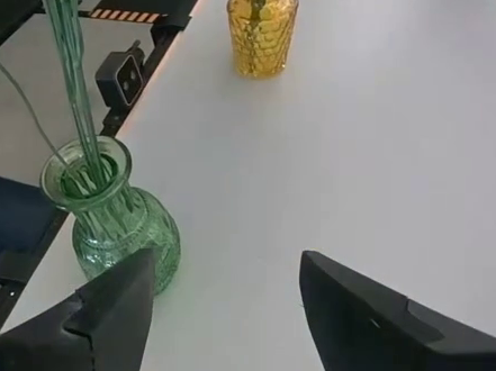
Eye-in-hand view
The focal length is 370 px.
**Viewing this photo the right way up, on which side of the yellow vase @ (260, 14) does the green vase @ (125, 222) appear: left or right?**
Left

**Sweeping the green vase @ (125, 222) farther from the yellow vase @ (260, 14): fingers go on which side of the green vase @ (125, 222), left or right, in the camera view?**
Right

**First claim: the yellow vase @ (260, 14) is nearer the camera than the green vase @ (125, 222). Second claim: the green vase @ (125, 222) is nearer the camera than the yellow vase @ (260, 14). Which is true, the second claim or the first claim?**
The second claim

